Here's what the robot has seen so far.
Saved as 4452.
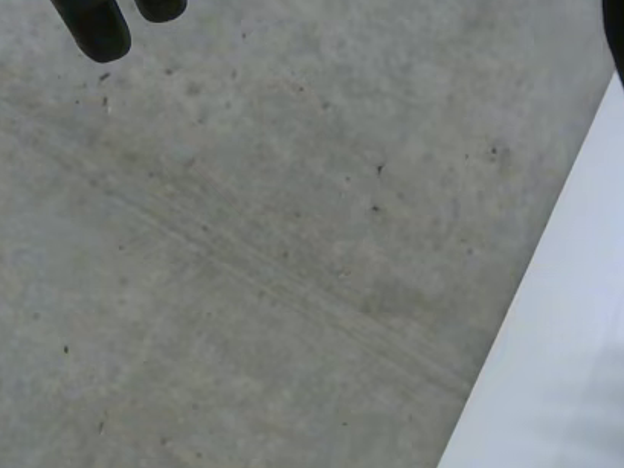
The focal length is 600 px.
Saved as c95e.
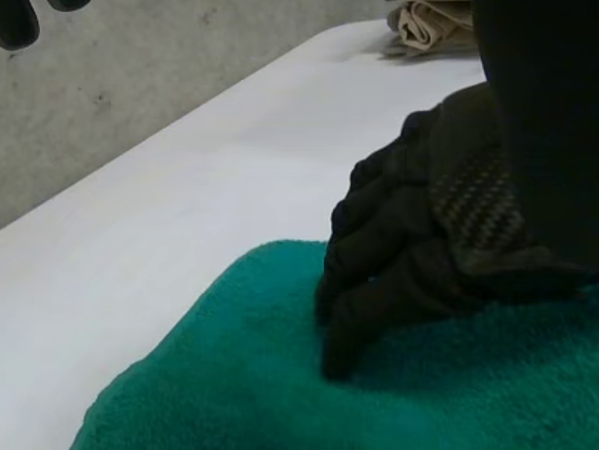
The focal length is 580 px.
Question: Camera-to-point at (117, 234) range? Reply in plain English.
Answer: It's about 51.8 cm away.

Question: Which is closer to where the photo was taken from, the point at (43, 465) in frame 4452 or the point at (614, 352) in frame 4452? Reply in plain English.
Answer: The point at (614, 352) in frame 4452 is closer.

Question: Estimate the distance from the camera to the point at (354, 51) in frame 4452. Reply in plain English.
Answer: That's 57.7 cm.

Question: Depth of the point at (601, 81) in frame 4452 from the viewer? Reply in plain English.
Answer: Approximately 60.8 cm.

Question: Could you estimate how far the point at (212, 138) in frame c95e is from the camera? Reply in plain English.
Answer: Depth: 66.8 cm.

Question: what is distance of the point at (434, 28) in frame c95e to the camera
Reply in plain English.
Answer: Around 61.4 cm.

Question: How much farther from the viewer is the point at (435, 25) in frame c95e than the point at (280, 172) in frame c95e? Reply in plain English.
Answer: Close to 9.1 cm.

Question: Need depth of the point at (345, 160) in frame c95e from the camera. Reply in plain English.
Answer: Somewhere near 50.1 cm.

